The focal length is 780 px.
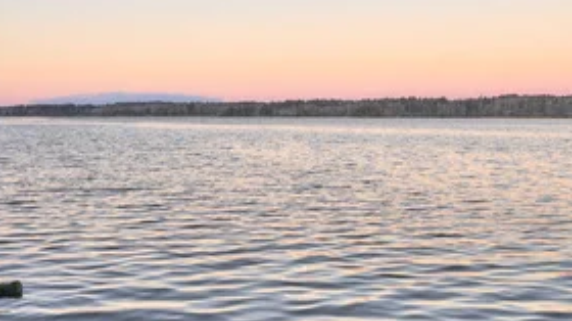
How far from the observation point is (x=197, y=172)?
44663mm

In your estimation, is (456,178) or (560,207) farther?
(456,178)

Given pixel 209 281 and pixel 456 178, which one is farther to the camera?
pixel 456 178

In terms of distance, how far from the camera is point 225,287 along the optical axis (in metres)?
15.4

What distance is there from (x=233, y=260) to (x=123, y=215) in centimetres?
905

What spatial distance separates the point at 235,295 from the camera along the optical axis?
48.2ft

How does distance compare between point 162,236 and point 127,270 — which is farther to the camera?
point 162,236

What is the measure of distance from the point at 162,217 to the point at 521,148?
53650mm

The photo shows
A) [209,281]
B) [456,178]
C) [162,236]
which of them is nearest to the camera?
[209,281]

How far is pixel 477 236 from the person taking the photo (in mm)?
21167

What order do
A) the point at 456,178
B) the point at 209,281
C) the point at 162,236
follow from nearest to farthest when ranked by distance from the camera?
1. the point at 209,281
2. the point at 162,236
3. the point at 456,178

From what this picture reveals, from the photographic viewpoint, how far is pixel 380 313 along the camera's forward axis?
13.1 metres

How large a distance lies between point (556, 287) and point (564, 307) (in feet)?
5.10

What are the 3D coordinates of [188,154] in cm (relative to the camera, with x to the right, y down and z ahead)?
(-779, -45, 6400)

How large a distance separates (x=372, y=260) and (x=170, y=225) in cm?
805

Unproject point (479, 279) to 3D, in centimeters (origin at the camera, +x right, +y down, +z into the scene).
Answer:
(395, 242, 1561)

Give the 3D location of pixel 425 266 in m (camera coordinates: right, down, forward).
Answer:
(3.09, 2.34, 16.94)

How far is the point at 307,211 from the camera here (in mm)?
26767

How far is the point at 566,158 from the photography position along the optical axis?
182 ft

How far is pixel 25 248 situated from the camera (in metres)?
20.2

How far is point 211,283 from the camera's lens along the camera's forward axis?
15.8 meters

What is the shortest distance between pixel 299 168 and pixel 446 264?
31190 millimetres

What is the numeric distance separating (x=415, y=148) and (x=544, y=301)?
199ft
